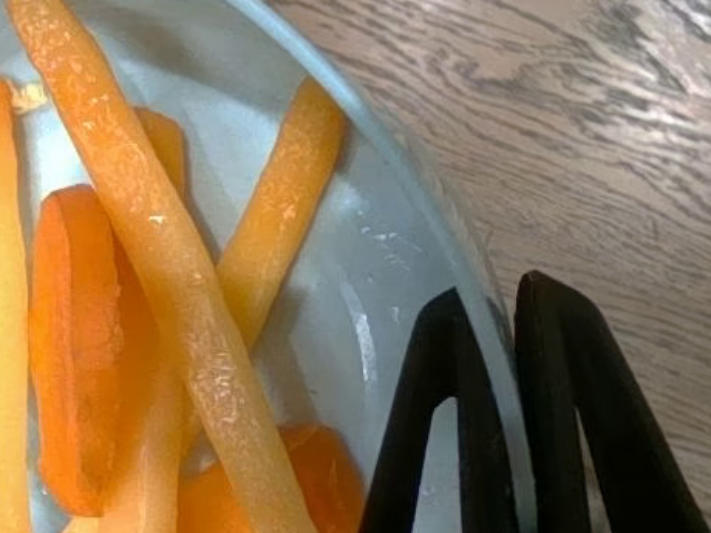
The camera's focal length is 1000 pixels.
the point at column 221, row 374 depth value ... 12 centimetres
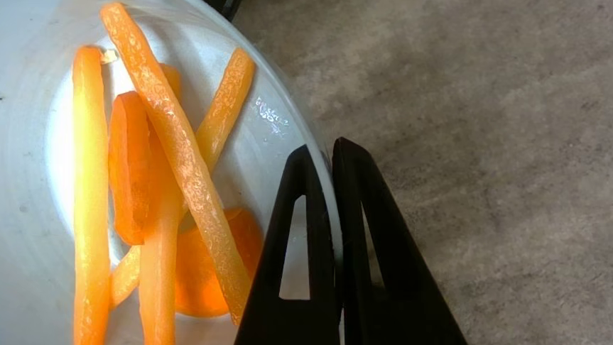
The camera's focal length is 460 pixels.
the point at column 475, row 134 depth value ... 70 centimetres
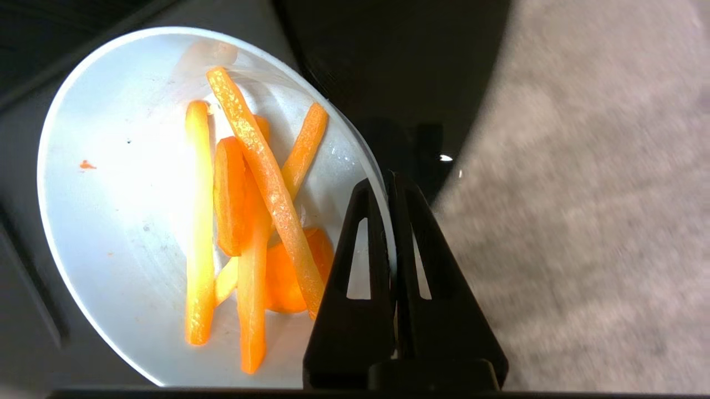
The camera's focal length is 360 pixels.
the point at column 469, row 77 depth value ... 27 centimetres
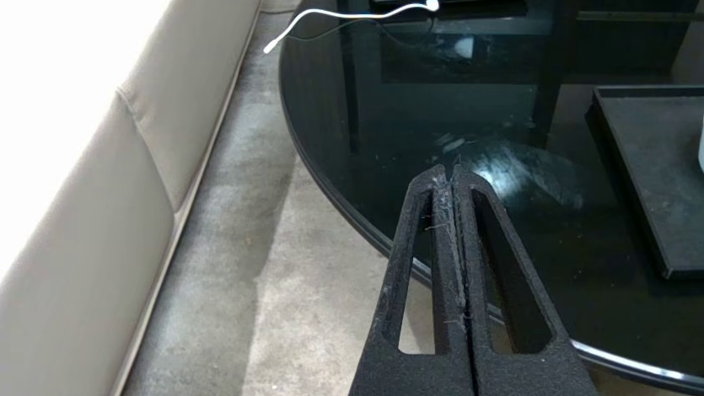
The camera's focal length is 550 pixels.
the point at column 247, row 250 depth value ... 106 centimetres
